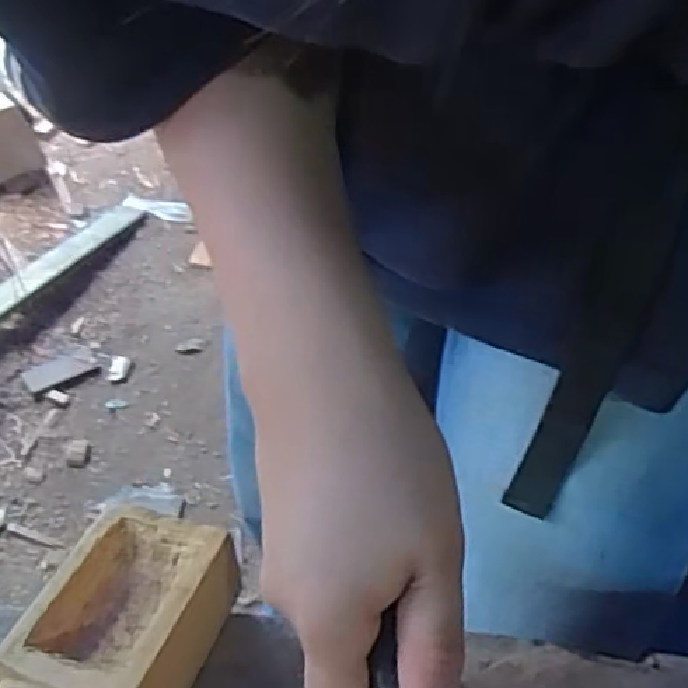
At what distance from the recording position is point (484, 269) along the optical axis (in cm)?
41.8

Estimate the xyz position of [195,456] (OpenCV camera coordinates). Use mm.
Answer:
(-252, 188, 1356)

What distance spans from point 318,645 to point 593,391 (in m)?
0.212

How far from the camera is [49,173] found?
6.755 feet

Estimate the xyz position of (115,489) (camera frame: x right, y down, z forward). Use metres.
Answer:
(-0.373, 0.237, 1.294)

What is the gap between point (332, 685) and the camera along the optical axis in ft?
0.884

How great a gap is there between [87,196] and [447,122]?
1.799 m

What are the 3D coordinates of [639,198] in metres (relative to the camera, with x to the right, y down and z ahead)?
(0.118, -0.058, 0.373)

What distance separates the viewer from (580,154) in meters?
0.366

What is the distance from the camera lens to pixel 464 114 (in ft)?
1.208

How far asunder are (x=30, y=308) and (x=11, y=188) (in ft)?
1.771

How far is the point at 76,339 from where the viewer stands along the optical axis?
62.16 inches

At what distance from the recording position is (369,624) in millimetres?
271

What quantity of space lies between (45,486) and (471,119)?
43.72 inches

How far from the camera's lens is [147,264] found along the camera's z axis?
181.2 cm

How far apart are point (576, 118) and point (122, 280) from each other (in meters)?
1.508

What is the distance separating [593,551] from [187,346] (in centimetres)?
119.9

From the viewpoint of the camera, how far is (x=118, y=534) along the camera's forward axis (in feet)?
1.192
